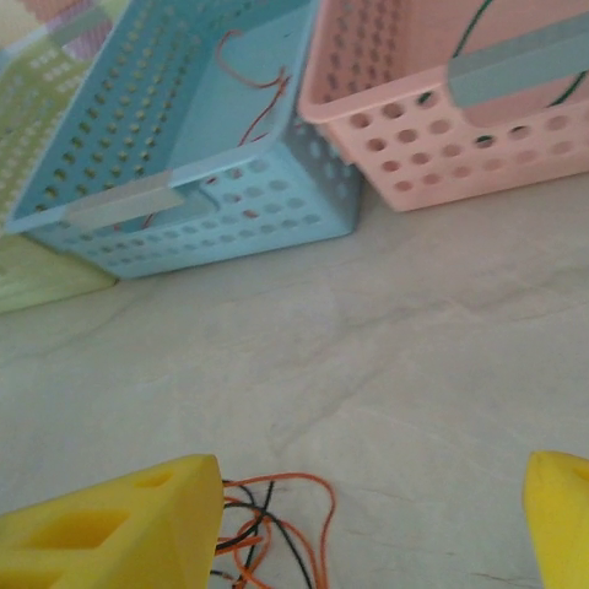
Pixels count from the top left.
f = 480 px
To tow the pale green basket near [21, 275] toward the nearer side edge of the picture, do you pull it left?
yes
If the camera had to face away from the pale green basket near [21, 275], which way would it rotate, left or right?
right
